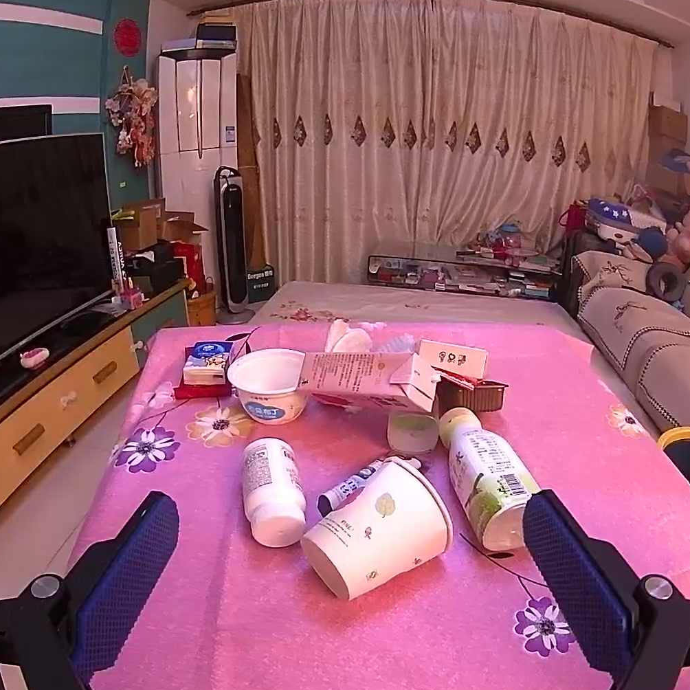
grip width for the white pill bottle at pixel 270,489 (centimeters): 5.0
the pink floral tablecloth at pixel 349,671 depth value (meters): 0.240
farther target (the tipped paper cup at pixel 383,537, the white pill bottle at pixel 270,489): white pill bottle
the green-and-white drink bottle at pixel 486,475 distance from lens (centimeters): 33.3
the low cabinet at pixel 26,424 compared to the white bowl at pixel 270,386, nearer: white bowl
